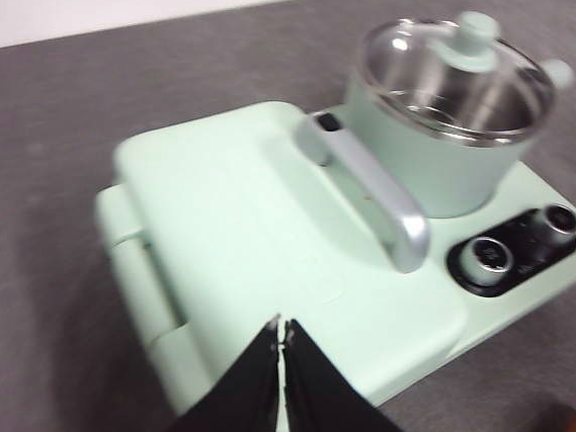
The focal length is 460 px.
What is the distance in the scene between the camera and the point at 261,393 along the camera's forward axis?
0.085 metres

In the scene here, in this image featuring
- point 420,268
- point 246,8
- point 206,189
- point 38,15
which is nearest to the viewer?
point 420,268

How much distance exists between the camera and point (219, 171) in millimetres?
347

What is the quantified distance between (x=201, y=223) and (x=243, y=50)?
0.382 m

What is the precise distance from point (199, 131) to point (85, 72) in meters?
0.263

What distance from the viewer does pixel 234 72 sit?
0.585 meters

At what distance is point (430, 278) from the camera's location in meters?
0.306

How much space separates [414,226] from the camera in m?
0.290

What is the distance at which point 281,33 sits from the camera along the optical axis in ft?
2.167

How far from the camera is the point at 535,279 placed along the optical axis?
1.183ft

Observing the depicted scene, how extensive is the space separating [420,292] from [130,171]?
22.3 cm

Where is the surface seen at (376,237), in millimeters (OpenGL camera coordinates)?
(61, -15, -321)

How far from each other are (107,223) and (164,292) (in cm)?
7.0

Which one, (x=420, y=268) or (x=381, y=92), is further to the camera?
(x=381, y=92)

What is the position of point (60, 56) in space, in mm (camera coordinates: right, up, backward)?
(-277, 195, -563)

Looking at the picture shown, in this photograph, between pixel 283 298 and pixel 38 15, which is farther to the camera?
pixel 38 15

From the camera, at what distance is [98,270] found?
37.9 cm

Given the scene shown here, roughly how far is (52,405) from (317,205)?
0.747 feet

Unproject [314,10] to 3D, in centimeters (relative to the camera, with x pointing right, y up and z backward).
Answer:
(4.0, 31.5, -71.6)

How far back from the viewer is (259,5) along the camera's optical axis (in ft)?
2.315

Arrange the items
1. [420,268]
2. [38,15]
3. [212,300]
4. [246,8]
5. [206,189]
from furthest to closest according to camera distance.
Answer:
[246,8] > [38,15] > [206,189] > [420,268] > [212,300]

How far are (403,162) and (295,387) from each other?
0.929 feet
